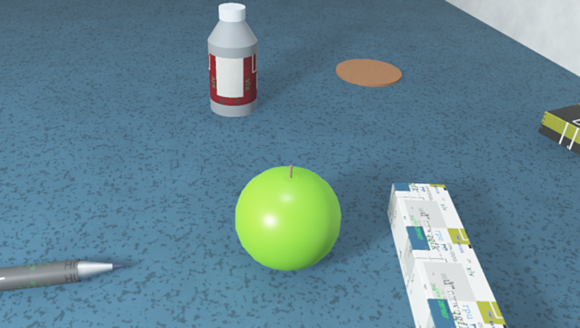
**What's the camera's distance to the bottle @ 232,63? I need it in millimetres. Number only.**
579

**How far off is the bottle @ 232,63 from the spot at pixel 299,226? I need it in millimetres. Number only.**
285

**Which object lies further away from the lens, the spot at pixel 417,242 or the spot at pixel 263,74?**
spot at pixel 263,74

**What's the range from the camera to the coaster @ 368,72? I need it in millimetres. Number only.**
746

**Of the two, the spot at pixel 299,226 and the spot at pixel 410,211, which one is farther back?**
spot at pixel 410,211

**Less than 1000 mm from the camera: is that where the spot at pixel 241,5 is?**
yes

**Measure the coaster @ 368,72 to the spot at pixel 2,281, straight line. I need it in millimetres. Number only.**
550

